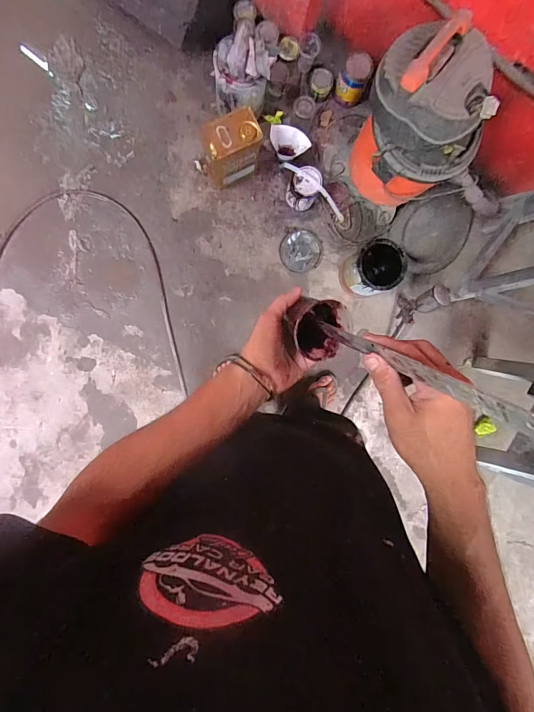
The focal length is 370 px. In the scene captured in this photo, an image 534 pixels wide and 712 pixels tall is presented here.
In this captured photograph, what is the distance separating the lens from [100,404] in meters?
1.297

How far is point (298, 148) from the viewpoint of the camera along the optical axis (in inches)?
46.43

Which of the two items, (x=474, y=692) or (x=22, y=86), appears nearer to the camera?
(x=474, y=692)

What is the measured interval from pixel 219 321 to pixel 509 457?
98.3cm

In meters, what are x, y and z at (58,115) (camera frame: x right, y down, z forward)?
(-0.641, -0.738, 1.153)

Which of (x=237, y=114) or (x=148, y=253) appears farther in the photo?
(x=148, y=253)

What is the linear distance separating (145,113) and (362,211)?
0.781 metres

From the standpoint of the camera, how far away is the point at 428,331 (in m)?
1.366

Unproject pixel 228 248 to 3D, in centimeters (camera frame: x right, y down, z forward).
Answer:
(-13.5, -37.5, 130.5)

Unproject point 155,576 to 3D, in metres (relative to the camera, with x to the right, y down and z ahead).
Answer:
(-0.065, 0.128, 0.217)

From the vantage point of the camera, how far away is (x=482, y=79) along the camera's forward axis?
843 millimetres

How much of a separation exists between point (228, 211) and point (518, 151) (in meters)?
0.901

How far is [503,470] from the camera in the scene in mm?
1076

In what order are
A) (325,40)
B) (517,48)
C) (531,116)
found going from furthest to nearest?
(325,40) → (531,116) → (517,48)

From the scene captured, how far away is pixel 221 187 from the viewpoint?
1263 millimetres

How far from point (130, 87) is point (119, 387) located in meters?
0.965

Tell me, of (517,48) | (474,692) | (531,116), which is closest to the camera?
(474,692)

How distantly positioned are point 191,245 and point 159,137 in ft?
1.139

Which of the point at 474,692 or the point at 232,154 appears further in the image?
the point at 232,154

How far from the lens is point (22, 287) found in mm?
1225

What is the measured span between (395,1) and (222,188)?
26.29 inches

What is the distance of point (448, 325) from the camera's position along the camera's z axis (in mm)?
1356

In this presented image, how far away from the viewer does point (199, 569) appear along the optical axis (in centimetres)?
22.2
